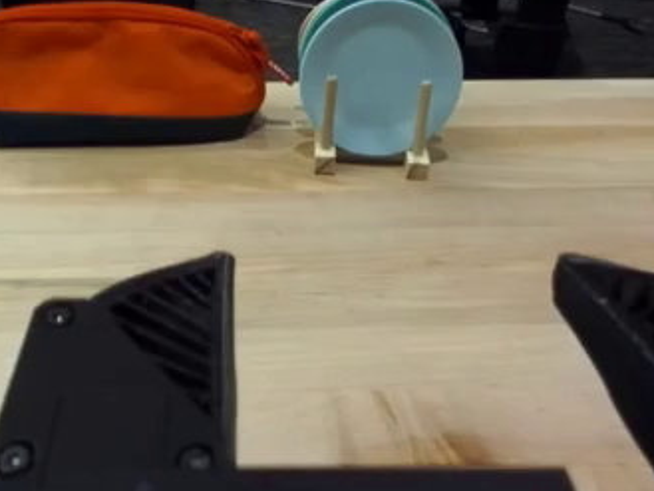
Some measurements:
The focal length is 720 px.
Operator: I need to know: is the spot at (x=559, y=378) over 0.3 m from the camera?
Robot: yes
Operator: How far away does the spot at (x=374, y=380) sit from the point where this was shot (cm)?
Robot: about 39.2 cm
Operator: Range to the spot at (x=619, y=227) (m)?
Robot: about 0.518 m
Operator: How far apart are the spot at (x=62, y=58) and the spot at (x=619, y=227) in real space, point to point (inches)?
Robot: about 16.3 in
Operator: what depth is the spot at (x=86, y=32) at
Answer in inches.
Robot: about 20.4 in
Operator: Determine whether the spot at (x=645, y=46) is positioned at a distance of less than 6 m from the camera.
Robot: yes
